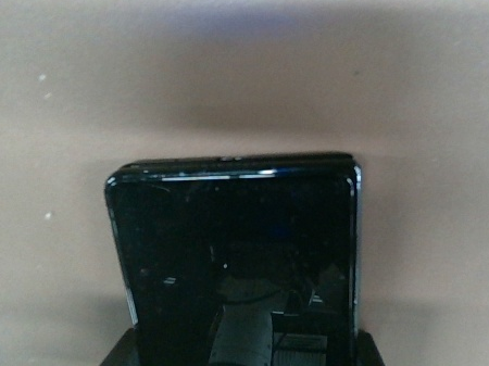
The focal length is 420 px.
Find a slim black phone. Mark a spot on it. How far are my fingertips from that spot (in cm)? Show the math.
Where the fingertips would meet: at (253, 348), depth ≈ 16.4 cm
Slim black phone: at (221, 237), depth ≈ 12.2 cm
Ahead = object depth − fingertip depth = 12.2 − 16.4 = -4.2 cm
Right of the fingertips ≈ -0.6 cm
Down from the fingertips ≈ -4.8 cm
Distance = √(ahead² + right² + down²) = √((-4.2)² + (-0.6)² + (-4.8)²) = 6.4 cm
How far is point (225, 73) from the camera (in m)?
0.114
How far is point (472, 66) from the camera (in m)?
0.111
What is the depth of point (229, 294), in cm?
12.8
